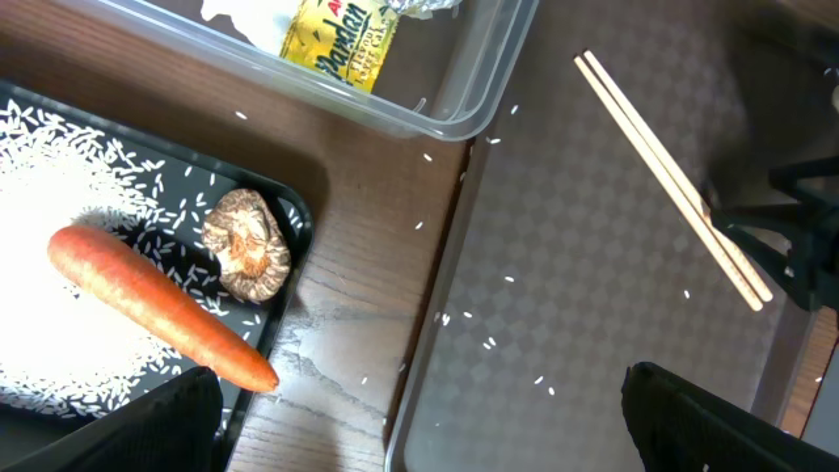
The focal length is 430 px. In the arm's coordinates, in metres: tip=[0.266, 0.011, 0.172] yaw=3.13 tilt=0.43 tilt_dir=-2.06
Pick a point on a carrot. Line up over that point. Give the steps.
Carrot: at (92, 256)
Spot straight below the gripper: (361, 266)
Offset right in the image: about -0.135 m
Offset up in the image: about 0.012 m
Image right, in the arm's axes = (cos(yaw), sin(yaw)) = (cos(3.13), sin(3.13)) = (-1.000, 0.012)
Image up, in the arm's axes = (-sin(yaw), cos(yaw)) = (-0.012, -1.000)
Move = offset right * image right + offset up * image up = -0.135 * (-1.000, 0.012) + 0.012 * (-0.012, -1.000) = (0.135, -0.014) m
Goal = tip + move = (0.266, 0.011) + (0.135, -0.014) = (0.401, -0.003) m
Distance to move = sqrt(0.135^2 + (-0.014)^2) = 0.136 m
Lined up already (within 0.02 m)? 0.136 >= 0.02, so no
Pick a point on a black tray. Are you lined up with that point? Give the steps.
Black tray: at (30, 430)
Spot straight below the gripper: (361, 266)
Offset right in the image: about -0.185 m
Offset up in the image: about -0.089 m
Image right, in the arm's axes = (cos(yaw), sin(yaw)) = (cos(3.13), sin(3.13)) = (-1.000, 0.012)
Image up, in the arm's axes = (-sin(yaw), cos(yaw)) = (-0.012, -1.000)
Move = offset right * image right + offset up * image up = -0.185 * (-1.000, 0.012) + (-0.089) * (-0.012, -1.000) = (0.186, 0.087) m
Goal = tip + move = (0.266, 0.011) + (0.186, 0.087) = (0.452, 0.098) m
Distance to move = sqrt(0.186^2 + 0.087^2) = 0.205 m
Lined up (within 0.02 m)? 0.205 >= 0.02, so no
